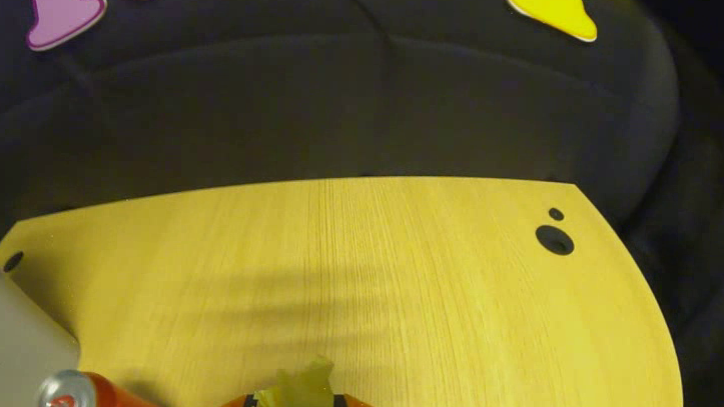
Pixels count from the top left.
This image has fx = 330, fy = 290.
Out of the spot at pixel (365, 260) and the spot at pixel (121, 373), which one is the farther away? the spot at pixel (365, 260)
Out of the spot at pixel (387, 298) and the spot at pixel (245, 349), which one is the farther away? the spot at pixel (387, 298)
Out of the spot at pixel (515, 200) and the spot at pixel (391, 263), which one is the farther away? the spot at pixel (515, 200)
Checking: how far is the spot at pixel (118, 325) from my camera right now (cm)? 23 cm
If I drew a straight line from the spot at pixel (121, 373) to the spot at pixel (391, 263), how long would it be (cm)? 30 cm
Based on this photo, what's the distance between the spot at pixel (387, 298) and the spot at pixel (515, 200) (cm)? 32 cm
